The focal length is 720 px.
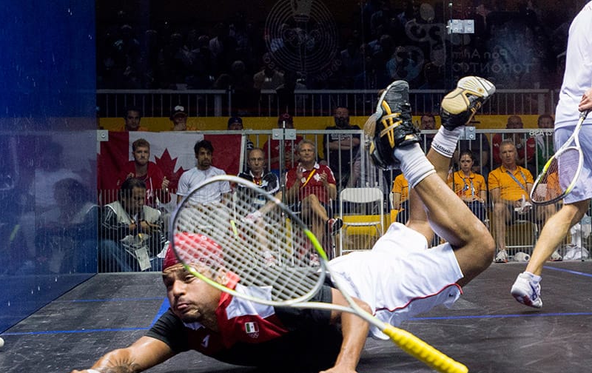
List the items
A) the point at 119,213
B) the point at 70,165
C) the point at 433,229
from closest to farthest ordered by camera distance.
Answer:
the point at 433,229, the point at 70,165, the point at 119,213

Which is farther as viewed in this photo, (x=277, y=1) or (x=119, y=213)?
(x=277, y=1)

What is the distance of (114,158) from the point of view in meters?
5.66

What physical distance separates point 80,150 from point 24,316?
1.75 m

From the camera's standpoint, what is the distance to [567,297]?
3.22 meters

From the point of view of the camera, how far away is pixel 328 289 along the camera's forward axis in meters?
1.74

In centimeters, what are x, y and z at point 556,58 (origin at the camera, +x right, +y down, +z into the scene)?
(262, -129, 714)

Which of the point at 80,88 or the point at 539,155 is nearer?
the point at 80,88

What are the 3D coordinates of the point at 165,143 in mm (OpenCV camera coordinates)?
(-1028, -342, 5718)

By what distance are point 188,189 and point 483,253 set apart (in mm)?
3765

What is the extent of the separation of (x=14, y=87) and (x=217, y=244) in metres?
1.88

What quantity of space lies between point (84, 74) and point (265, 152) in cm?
156

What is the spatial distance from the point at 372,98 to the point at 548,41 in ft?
6.07

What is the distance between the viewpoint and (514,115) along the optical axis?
6822mm

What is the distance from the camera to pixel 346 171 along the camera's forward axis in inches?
230

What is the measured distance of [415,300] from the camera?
2.04m

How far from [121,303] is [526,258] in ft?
10.9

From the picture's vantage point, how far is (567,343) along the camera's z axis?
2.16m

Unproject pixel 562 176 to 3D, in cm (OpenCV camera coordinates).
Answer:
(109, -4, 290)

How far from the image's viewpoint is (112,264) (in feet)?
17.7

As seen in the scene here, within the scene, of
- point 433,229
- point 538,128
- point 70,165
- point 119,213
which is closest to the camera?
point 433,229

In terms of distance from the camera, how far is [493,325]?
2572mm
